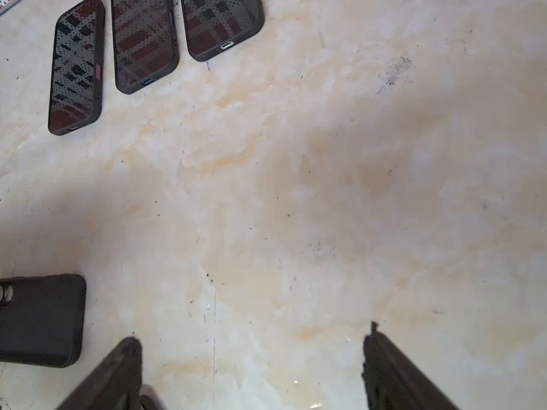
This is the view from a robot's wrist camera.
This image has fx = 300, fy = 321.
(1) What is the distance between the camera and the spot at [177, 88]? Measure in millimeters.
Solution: 269
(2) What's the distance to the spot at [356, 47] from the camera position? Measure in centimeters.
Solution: 21.6
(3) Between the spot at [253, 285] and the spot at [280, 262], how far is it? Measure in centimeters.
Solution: 2.5
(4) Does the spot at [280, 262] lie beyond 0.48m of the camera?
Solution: No
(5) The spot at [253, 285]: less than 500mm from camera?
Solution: Yes
